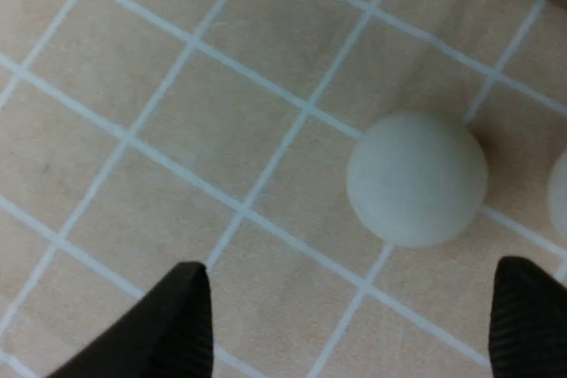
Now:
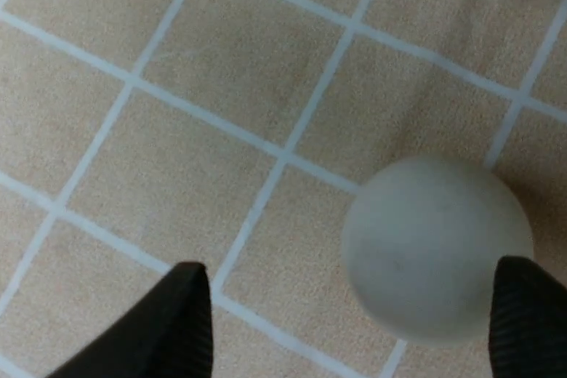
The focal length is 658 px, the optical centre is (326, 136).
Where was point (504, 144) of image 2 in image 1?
[480, 109]
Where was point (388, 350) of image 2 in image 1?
[375, 256]
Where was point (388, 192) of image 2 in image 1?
[385, 131]
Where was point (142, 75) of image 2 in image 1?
[201, 38]
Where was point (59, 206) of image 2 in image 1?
[130, 136]
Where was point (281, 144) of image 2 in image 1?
[306, 98]
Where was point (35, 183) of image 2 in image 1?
[112, 116]
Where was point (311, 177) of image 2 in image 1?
[328, 125]
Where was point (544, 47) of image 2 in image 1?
[518, 37]
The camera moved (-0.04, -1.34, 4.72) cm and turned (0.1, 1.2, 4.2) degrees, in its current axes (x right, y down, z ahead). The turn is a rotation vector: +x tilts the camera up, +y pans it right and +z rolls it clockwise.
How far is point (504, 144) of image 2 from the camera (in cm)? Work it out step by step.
In image 1: (480, 109)
Lens distortion: small
Corrected for the turn = (480, 109) rotated by (-0.1, -1.2, -4.2) degrees = (463, 100)
Parallax in y = 100 - 144 = -44 px
Pixels from centre = 100 - 136 = -36 px
Depth = (focal length × move down - pixels from centre × move ahead) / parallax = (658 × (-1.34) - (-36) × 4.72) / (-44) = (-881.72 - (-169.92)) / (-44) = -711.8 / (-44) = 16.2 cm
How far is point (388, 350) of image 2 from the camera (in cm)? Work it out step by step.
In image 1: (375, 256)
Lens distortion: small
Corrected for the turn = (375, 256) rotated by (-0.1, -1.2, -4.2) degrees = (370, 254)
Parallax in y = 254 - 350 = -96 px
Pixels from centre = 254 - 136 = 118 px
Depth = (focal length × move down - pixels from centre × move ahead) / parallax = (658 × (-1.34) - 118 × 4.72) / (-96) = (-881.72 - 556.96) / (-96) = -1438.68 / (-96) = 15.0 cm
